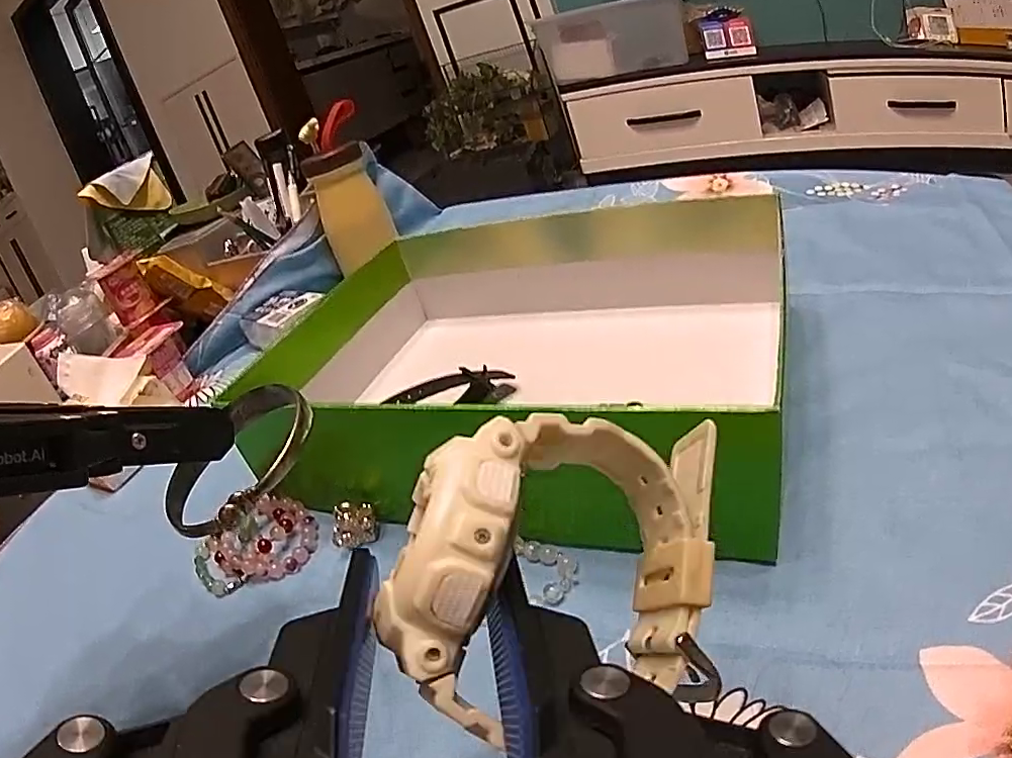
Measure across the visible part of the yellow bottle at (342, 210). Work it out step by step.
Actual size ≈ 6.4 cm
Edge pixels: (321, 219), (381, 196)
Size in pixels = sqrt((381 - 321)^2 + (219 - 196)^2) = 64 px
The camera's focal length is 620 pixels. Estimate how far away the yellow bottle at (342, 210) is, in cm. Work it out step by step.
Depth = focal length * actual size / size in pixels = 620 * 6.4 / 64 = 62.0 cm
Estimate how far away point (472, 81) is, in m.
1.931
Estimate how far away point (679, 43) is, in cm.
151.4
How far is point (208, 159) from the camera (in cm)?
286.5
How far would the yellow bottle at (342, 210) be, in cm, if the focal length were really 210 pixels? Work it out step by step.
Depth = focal length * actual size / size in pixels = 210 * 6.4 / 64 = 21.0 cm
